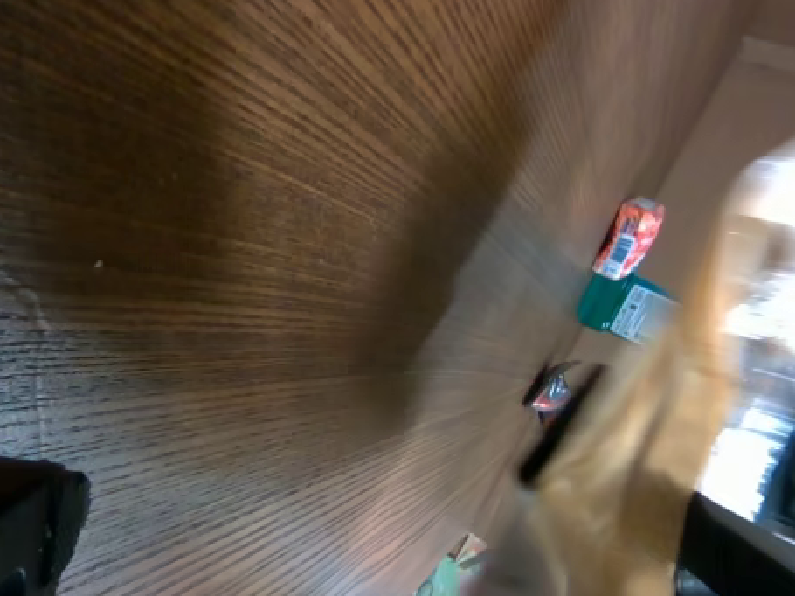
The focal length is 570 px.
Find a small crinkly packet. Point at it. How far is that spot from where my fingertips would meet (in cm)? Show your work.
Where the fingertips would meet: pixel (342, 503), depth ≈ 9.5 cm
Small crinkly packet: pixel (640, 214), depth ≈ 49.2 cm
Ahead = object depth - fingertip depth = 49.2 - 9.5 = 39.7 cm
Right of the fingertips ≈ 25.6 cm
Down from the fingertips ≈ -11.1 cm
Straight-line distance = √(ahead² + right² + down²) = √(39.7² + 25.6² + (-11.1)²) = 48.5 cm
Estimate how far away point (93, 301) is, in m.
0.086
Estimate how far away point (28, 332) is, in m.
0.079
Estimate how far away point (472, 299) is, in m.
0.258
